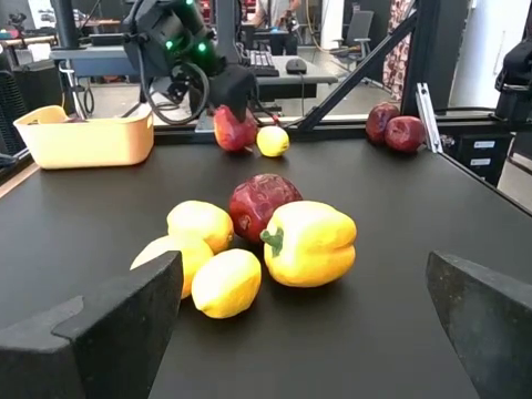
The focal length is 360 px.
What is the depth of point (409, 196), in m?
0.518
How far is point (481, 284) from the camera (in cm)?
8.2
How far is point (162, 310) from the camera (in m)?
0.090
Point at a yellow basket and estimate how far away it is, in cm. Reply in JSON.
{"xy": [95, 143], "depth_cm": 55.7}
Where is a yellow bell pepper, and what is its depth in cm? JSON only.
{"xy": [309, 233], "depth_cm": 30.3}
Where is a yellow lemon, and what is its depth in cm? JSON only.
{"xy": [228, 277], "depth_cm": 28.9}
